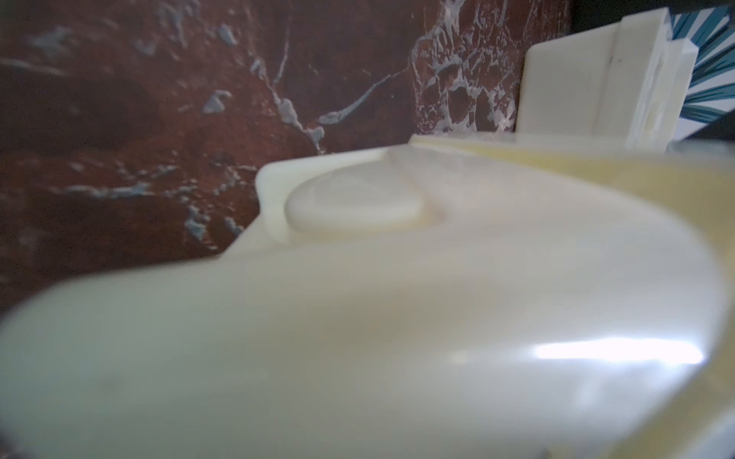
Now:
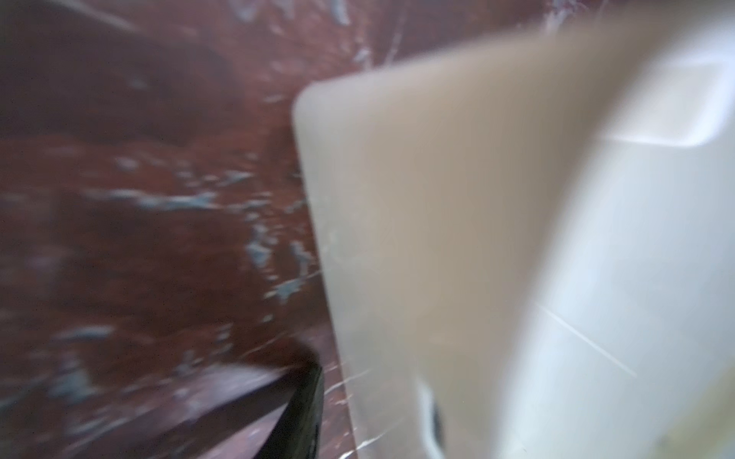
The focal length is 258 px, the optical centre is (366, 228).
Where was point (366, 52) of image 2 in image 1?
[259, 61]
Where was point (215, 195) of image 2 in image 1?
[150, 185]
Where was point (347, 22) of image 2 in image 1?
[236, 42]
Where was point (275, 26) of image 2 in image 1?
[175, 55]
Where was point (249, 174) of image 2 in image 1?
[175, 167]
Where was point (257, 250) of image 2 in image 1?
[194, 226]
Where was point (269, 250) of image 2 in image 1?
[204, 225]
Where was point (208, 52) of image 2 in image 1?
[124, 81]
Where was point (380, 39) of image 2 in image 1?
[269, 50]
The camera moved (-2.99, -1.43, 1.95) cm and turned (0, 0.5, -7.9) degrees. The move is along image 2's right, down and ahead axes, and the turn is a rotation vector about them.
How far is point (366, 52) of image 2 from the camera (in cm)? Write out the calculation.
Same point in image 1: (259, 61)
Lens distortion: small, but non-square pixels can throw off triangulation
Estimated depth ≈ 6.9 cm
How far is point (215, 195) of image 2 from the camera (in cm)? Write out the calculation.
Same point in image 1: (150, 185)
Lens distortion: small
Corrected for the turn = (150, 185) rotated by (0, -0.5, 7.9) degrees = (154, 155)
Shift in x = 154 − 215 = -61 px
Pixels from centre = 154 − 366 = -212 px
Depth = (focal length × move right − pixels from centre × move ahead) / shift = (258 × (-2.99) − (-212) × 1.95) / (-61) = (-771.42 − (-413.4)) / (-61) = -358.02 / (-61) = 5.9 cm
